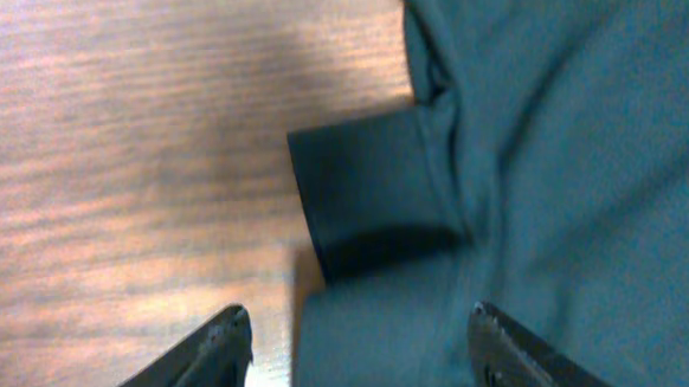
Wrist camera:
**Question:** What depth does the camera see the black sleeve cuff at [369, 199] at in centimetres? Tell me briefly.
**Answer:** It's 19.0 cm away.

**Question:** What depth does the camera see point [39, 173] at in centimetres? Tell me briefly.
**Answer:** It's 17.6 cm away.

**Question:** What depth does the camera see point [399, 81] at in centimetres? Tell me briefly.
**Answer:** It's 20.0 cm away.

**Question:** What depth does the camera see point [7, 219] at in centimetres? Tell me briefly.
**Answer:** It's 17.3 cm away.

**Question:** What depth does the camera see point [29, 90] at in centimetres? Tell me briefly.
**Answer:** It's 18.1 cm away.

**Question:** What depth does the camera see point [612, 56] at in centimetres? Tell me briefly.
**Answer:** It's 21.4 cm away.

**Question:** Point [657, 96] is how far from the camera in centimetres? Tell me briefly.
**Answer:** Somewhere near 21.4 cm.

